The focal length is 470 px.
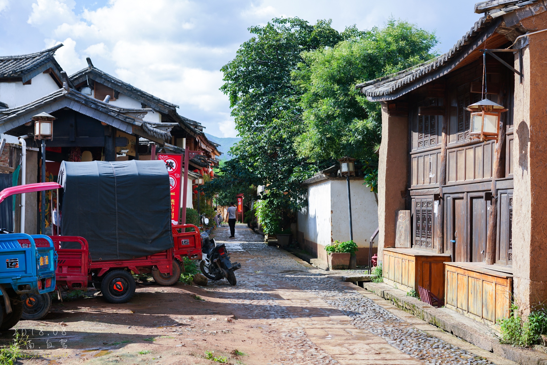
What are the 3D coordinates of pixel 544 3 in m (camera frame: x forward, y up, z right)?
(6.65, 2.54, 3.84)

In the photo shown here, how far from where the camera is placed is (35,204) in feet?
37.3

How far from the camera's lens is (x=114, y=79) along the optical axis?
809 inches

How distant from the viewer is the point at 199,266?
15.1 meters

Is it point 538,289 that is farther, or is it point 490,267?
point 490,267

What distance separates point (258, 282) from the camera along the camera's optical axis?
13156 millimetres

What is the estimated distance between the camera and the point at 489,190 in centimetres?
877

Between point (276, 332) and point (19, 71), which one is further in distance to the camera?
point (19, 71)

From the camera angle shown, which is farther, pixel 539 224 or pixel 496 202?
pixel 496 202

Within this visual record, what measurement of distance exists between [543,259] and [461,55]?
374 cm

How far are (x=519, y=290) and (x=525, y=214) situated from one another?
3.62ft

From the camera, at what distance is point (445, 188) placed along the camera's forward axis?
1052cm

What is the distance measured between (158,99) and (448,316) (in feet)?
51.7

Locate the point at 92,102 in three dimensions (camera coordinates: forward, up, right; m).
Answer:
(11.21, 1.91, -4.32)

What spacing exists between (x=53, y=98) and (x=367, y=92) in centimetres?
775

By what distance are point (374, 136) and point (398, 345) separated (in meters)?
9.10

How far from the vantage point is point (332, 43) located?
23.3m

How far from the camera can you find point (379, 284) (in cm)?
1234

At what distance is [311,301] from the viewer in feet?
34.4

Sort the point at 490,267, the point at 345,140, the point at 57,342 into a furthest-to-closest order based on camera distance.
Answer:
the point at 345,140
the point at 490,267
the point at 57,342

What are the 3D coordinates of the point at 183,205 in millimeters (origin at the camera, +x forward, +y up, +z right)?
(12656, -615, -2427)

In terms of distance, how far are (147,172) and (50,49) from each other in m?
12.0

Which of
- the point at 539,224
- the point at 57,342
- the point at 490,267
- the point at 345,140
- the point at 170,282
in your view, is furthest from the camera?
the point at 345,140
